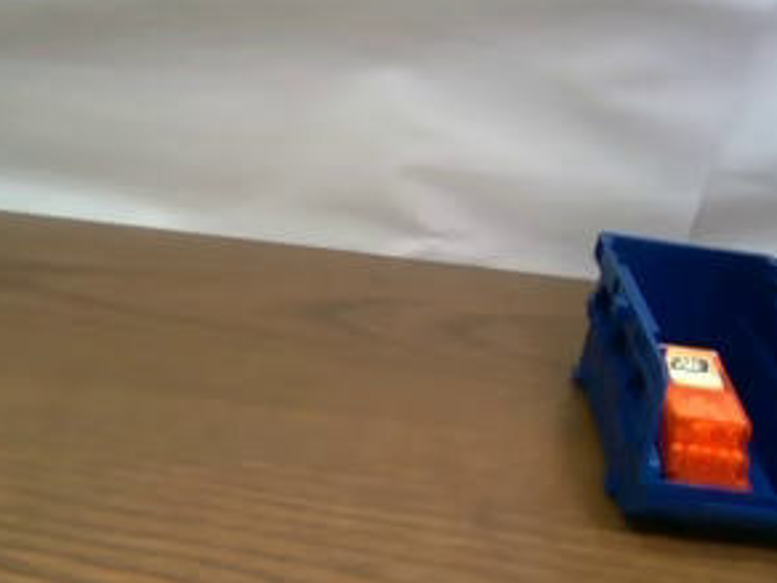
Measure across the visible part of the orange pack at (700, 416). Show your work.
Physical size ≈ 3.8 cm
Edge pixels: (663, 414), (748, 420)
Apparent size = sqrt((748 - 663)^2 + (420 - 414)^2) = 85 px
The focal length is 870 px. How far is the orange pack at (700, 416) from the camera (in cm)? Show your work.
Depth = focal length * physical size / apparent size = 870 * 3.8 / 85 = 38.9 cm
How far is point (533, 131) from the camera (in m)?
0.570
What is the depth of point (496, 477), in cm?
41.4
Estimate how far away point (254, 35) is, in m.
0.550
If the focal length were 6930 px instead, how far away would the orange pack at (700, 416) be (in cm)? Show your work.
Depth = focal length * physical size / apparent size = 6930 * 3.8 / 85 = 309.8 cm
